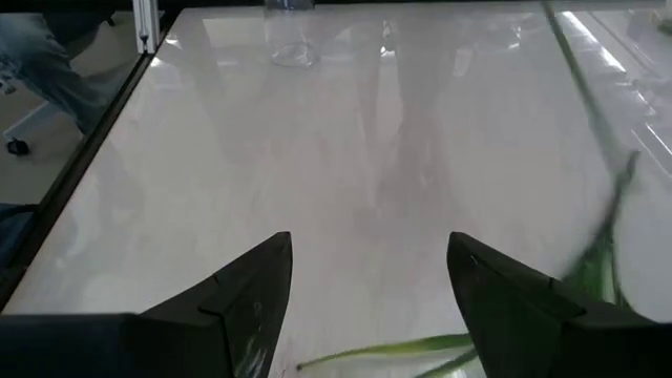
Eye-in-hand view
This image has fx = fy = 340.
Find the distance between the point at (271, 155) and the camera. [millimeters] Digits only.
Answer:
292
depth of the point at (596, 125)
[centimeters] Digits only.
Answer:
30.7
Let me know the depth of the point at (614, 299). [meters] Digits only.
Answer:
0.211
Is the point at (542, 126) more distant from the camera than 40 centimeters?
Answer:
nope
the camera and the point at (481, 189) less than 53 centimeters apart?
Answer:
yep
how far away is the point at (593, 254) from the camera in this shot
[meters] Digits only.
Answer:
0.230
